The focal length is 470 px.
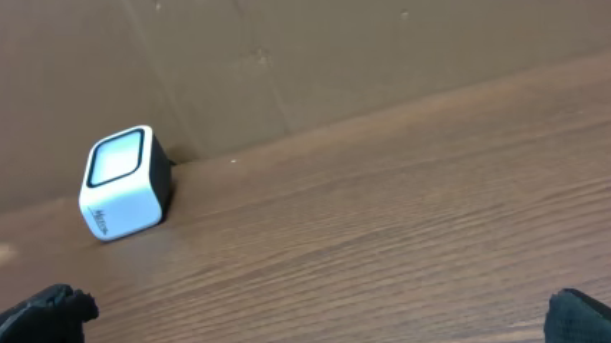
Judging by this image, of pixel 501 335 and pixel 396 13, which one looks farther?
pixel 396 13

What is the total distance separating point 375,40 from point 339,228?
272 mm

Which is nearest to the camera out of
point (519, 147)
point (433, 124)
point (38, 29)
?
point (519, 147)

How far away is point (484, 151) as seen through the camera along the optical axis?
0.456 metres

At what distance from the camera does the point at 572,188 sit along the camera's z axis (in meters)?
0.365

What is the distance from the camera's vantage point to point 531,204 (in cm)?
36.9

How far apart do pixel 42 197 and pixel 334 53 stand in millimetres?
555

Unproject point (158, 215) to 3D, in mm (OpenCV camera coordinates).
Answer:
(-173, 52, 564)

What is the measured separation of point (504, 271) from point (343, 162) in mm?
249

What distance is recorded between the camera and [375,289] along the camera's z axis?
354mm

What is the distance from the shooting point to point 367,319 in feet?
1.091

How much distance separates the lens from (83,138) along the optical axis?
0.722 metres

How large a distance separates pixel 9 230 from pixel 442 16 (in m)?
0.702

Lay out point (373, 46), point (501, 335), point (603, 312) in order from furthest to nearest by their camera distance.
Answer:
point (373, 46), point (501, 335), point (603, 312)

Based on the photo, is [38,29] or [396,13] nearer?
[396,13]

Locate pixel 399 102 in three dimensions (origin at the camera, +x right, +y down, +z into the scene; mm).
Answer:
(129, -94, 625)

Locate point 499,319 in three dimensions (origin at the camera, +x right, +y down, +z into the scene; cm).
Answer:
(12.2, 9.2, 29.2)

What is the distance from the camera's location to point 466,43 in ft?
1.871

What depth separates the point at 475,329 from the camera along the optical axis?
0.293 metres

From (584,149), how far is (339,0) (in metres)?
0.324

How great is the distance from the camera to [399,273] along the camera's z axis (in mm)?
357

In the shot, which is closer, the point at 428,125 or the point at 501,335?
the point at 501,335

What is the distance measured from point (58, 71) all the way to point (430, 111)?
52.1cm
